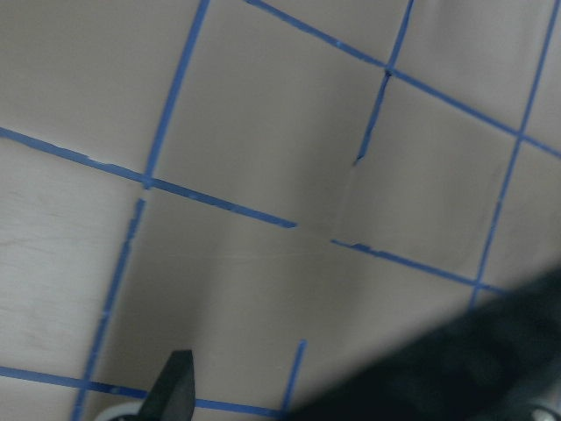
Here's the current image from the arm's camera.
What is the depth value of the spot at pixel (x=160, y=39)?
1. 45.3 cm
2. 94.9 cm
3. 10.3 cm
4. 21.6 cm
1.
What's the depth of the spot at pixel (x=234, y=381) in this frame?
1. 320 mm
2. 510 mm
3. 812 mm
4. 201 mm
2.
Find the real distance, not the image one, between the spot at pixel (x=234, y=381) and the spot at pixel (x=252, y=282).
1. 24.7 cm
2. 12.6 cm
2.
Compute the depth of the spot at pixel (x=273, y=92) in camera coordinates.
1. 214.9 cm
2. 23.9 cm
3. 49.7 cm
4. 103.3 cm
3.
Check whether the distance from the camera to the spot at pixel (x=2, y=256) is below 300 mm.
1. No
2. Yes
1.
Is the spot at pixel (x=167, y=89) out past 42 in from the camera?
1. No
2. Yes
1.
